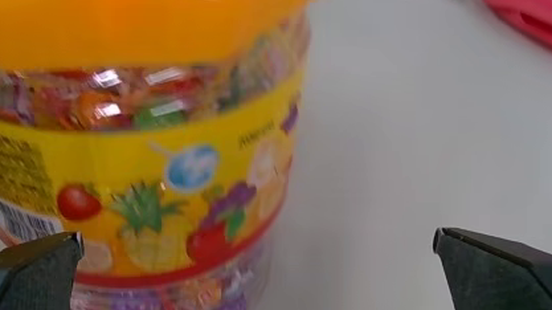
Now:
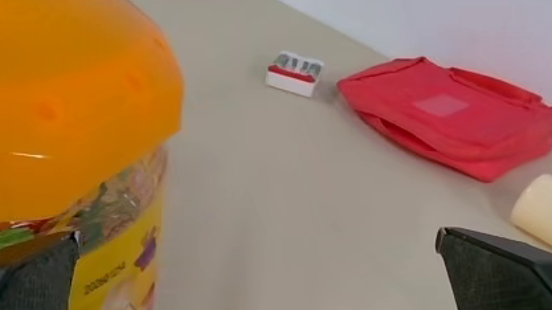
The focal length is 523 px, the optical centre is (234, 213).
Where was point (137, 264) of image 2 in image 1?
[282, 127]
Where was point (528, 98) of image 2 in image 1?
out of view
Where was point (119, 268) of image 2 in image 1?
[269, 127]
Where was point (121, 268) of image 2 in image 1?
[270, 127]
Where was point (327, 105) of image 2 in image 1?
[458, 2]
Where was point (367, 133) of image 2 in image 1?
[503, 30]
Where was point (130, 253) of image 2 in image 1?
[278, 114]
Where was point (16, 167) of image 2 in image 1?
[192, 9]
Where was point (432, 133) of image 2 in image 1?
out of view
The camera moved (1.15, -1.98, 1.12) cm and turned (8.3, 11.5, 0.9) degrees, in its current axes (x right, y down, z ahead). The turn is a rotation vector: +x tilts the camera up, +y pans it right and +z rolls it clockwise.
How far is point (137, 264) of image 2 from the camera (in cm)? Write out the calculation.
Match in image 1: (282, 127)
Lens distortion: small
Without the rotation = (282, 127) rotated by (-8.3, -11.5, -0.9) degrees = (176, 204)
Parallax in y = 204 − 264 = -60 px
Pixels from centre = 204 − 213 = -9 px
Depth = (focal length × move down − pixels from centre × move ahead) / parallax = (523 × (-1.98) − (-9) × 1.12) / (-60) = (-1035.54 − (-10.08)) / (-60) = -1025.46 / (-60) = 17.1 cm
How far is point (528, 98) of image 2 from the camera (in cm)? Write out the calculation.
Match in image 1: out of view, so can't triangulate
Depth by eye ≈ 64.5 cm
